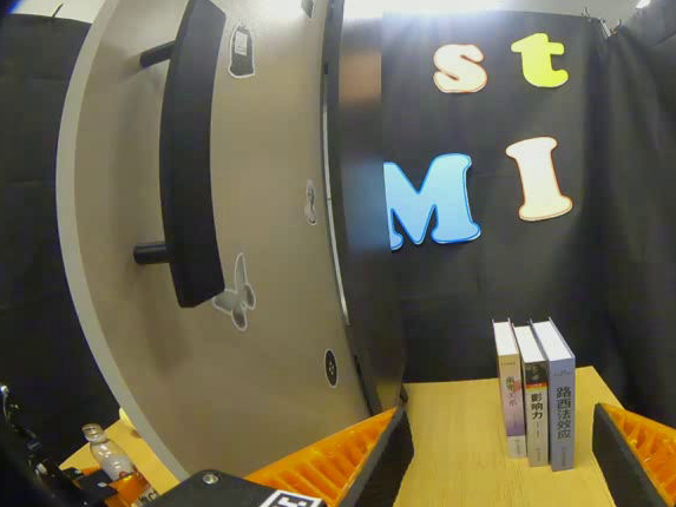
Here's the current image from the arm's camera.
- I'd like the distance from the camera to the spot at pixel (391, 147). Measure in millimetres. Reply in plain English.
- Around 1100 millimeters.
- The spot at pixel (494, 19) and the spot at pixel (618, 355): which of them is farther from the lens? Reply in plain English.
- The farther one is the spot at pixel (494, 19).
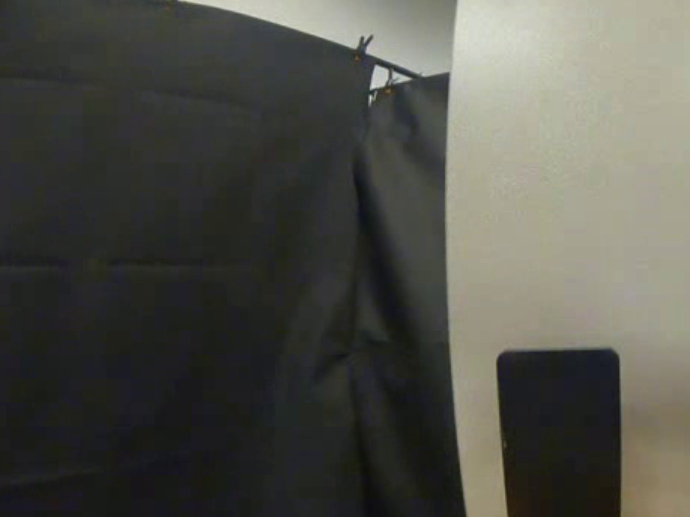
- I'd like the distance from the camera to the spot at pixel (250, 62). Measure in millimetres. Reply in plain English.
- Around 1147 millimeters.
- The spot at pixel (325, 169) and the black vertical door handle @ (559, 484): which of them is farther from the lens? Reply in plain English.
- The farther one is the spot at pixel (325, 169).
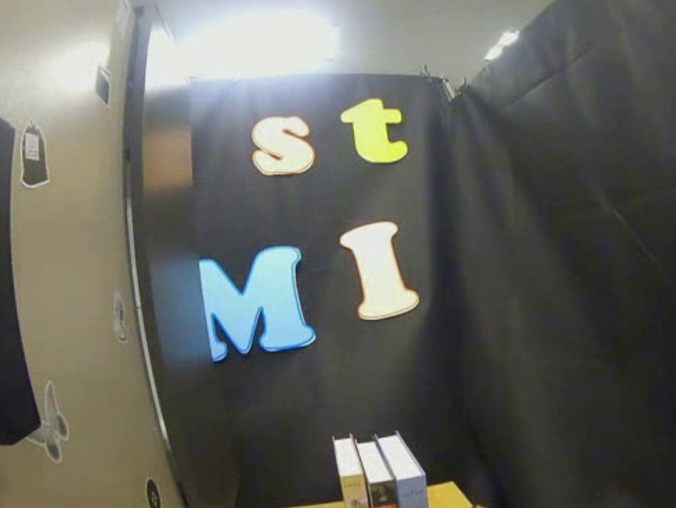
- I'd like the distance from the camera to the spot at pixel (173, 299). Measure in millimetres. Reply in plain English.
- Around 495 millimeters.
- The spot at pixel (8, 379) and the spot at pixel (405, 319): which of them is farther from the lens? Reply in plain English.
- The farther one is the spot at pixel (405, 319).
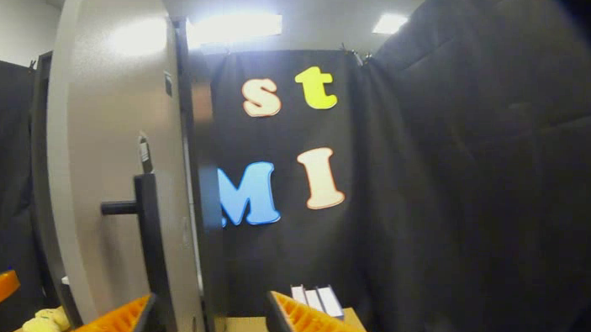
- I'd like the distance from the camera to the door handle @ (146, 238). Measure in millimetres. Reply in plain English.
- Around 128 millimeters.
